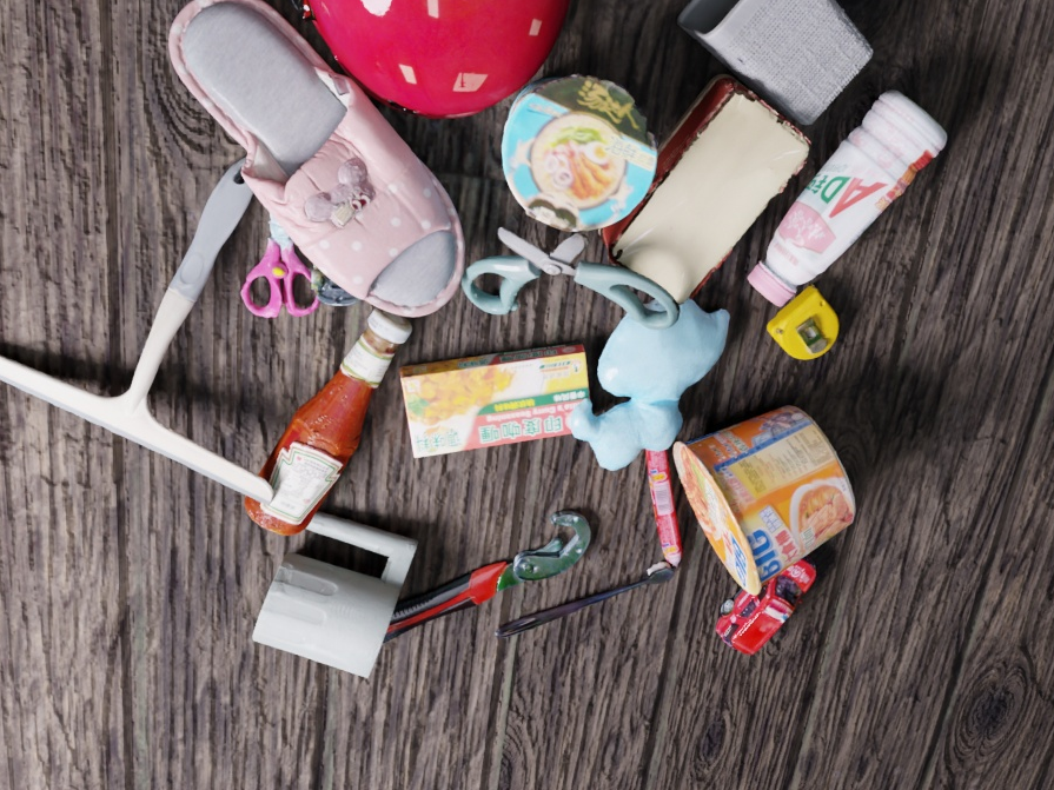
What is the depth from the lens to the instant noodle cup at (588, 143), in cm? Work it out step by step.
Edge pixels: (579, 74), (579, 231)
Physical span parallel to the image plane ≈ 11.7 cm
Span in the image = 231 − 74 = 157 px
Focal length ≈ 1080 px
Distance from the camera = focal length × physical span / span in the image = 1080 × 11.7 / 157 = 80.5 cm
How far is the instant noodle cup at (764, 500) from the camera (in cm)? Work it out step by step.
Edge pixels: (678, 441), (754, 594)
Physical span parallel to the image plane ≈ 15.2 cm
Span in the image = √((754 − 678)² + (594 − 441)²) = 171 px
Distance from the camera = focal length × physical span / span in the image = 1080 × 15.2 / 171 = 96.0 cm
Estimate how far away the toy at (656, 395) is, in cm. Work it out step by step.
Edge pixels: (690, 299), (600, 466)
Physical span parallel to the image plane ≈ 16.4 cm
Span in the image = √((690 − 600)² + (466 − 299)²) = 190 px
Distance from the camera = focal length × physical span / span in the image = 1080 × 16.4 / 190 = 93.2 cm
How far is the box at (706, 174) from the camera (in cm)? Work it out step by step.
Edge pixels: (767, 103), (638, 274)
Physical span parallel to the image plane ≈ 16.7 cm
Span in the image = √((767 − 638)² + (274 − 103)²) = 214 px
Distance from the camera = focal length × physical span / span in the image = 1080 × 16.7 / 214 = 84.3 cm
